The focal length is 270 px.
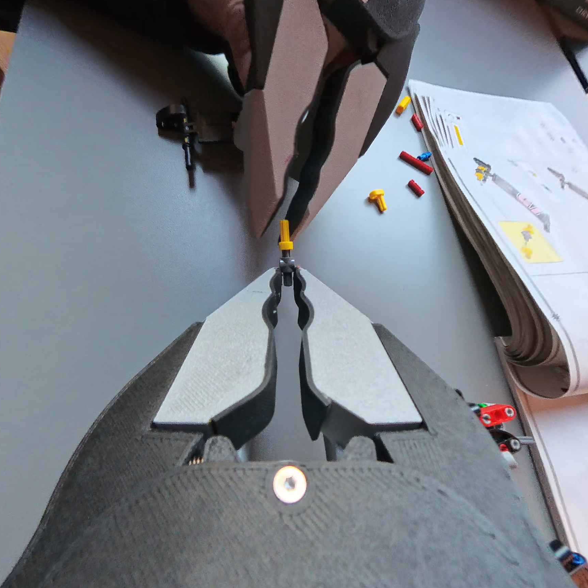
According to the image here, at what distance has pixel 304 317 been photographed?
0.379 feet

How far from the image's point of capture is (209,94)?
0.212m

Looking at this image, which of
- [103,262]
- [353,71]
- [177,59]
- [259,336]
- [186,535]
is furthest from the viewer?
[177,59]

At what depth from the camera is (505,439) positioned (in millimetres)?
149

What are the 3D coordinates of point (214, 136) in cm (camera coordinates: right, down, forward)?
(-5.2, -10.2, 17.9)

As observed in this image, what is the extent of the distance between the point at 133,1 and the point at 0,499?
0.305 metres

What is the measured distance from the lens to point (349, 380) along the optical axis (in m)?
0.075

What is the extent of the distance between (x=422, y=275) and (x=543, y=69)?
1.200 ft

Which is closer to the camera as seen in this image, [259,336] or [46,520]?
[46,520]

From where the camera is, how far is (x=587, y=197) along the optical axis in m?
0.254

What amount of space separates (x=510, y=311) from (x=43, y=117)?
1.094 ft

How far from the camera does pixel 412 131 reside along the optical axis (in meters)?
0.254

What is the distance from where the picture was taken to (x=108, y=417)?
2.50 inches

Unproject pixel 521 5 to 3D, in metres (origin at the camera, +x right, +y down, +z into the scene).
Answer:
(0.314, -0.399, 0.390)

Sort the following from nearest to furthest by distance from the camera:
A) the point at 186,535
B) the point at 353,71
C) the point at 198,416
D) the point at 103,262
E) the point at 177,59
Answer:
the point at 186,535 < the point at 198,416 < the point at 353,71 < the point at 103,262 < the point at 177,59

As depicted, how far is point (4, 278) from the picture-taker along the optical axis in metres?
0.140

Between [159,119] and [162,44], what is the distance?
0.085 metres

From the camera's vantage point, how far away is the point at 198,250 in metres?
0.170

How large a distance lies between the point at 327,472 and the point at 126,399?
0.170 ft

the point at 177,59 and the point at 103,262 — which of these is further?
the point at 177,59

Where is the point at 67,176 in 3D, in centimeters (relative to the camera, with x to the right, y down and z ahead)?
(-13.9, -7.2, 16.5)

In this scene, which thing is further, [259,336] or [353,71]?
[353,71]
